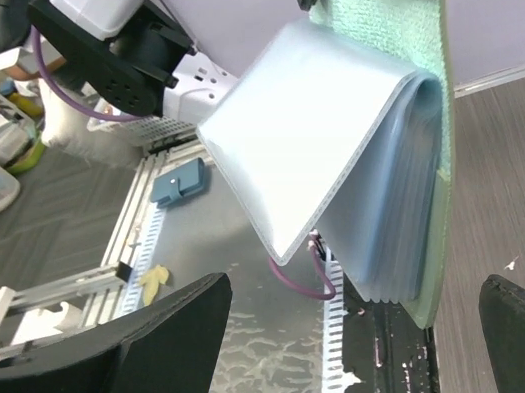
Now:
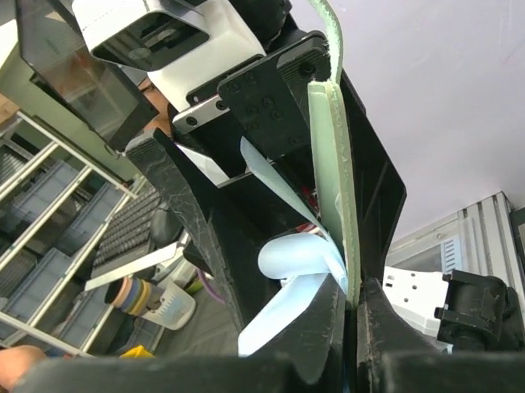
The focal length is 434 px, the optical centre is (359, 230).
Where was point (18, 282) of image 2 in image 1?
out of view
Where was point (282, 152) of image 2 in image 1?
moved
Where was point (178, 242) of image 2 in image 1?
[22, 48]
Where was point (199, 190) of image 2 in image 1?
moved
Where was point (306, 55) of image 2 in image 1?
moved
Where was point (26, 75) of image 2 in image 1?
out of view
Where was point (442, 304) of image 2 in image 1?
hidden
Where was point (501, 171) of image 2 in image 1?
hidden
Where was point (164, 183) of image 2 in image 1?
moved
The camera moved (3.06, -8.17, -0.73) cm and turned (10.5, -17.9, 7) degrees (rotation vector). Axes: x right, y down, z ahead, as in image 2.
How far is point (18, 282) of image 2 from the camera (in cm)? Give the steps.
In image 1: out of view, so can't triangulate
Estimated depth ≈ 318.9 cm
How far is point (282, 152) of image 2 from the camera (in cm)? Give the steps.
In image 1: it moved, so can't triangulate
Estimated depth ≈ 23.0 cm
